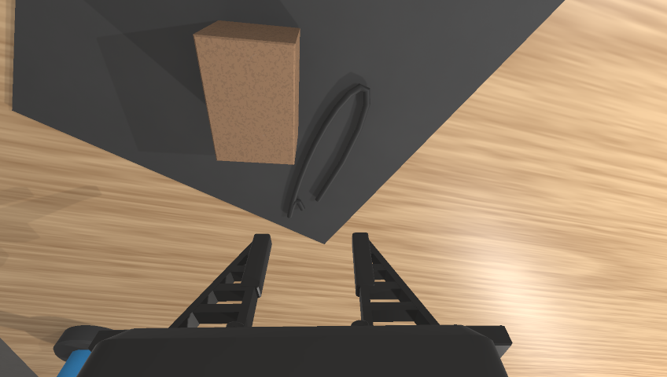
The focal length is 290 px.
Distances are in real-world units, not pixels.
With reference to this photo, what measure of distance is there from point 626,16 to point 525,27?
0.07 meters

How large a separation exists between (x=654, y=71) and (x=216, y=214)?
373 millimetres

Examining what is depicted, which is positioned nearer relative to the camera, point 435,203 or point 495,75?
point 495,75

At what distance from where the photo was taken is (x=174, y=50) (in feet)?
0.61

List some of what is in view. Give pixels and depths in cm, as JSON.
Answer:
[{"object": "box", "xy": [251, 89], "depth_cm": 15.7}]

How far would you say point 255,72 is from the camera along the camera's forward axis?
15.2cm

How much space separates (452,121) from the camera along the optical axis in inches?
8.96

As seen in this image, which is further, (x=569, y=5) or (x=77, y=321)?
(x=77, y=321)

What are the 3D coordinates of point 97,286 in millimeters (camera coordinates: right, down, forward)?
(-283, 117, 342)

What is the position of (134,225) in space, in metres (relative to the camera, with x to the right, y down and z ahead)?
(-0.197, 0.037, 0.284)

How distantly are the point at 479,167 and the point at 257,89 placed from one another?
0.665 ft

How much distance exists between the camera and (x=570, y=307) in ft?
1.38

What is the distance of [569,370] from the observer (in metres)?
0.58

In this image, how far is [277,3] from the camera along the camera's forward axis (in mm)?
172

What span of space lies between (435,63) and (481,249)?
22.7cm

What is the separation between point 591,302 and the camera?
16.26 inches

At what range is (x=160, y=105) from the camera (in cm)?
20.8

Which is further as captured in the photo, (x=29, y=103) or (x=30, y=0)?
(x=29, y=103)
